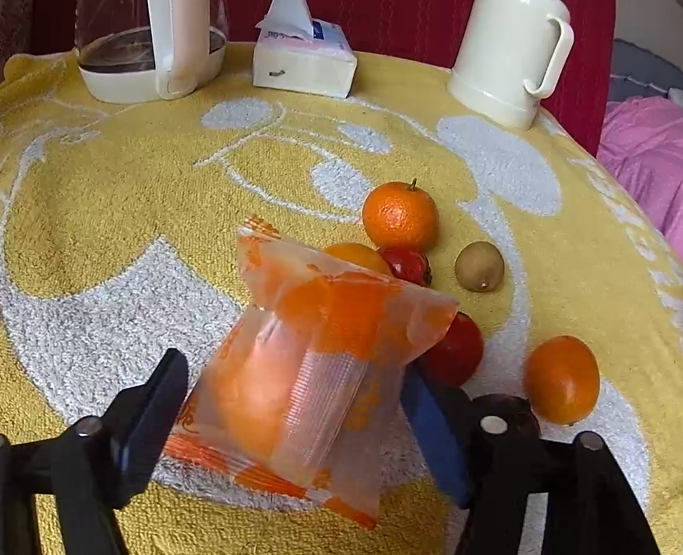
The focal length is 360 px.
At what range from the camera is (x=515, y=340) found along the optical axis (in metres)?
0.173

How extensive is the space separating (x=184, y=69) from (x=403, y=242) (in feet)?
0.653

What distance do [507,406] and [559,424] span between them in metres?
0.042

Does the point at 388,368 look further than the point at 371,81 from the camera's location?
No

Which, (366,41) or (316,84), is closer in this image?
(316,84)

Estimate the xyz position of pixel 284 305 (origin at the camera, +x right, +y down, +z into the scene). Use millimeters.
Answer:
(-14, 7, 89)

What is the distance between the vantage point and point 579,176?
1.122 ft

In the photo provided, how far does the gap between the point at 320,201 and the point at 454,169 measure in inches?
4.87

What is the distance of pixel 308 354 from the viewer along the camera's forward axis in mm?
85

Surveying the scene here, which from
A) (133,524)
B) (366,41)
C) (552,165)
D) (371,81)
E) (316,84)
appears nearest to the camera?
(133,524)

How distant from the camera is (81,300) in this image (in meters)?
0.131

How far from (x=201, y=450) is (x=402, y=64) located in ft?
1.574

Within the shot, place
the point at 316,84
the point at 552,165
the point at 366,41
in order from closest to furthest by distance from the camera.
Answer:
the point at 316,84, the point at 552,165, the point at 366,41

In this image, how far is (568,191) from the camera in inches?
12.02

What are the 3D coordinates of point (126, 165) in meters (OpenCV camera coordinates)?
(-0.131, -0.069, 0.188)

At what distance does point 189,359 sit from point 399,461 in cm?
9.0

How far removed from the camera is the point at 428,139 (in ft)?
0.946

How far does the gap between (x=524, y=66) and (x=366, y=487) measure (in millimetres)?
429

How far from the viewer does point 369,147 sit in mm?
251

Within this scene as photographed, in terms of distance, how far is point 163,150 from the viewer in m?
0.205

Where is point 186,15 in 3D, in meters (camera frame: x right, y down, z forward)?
(-0.096, -0.174, 0.178)

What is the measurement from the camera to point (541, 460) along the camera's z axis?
0.068 meters
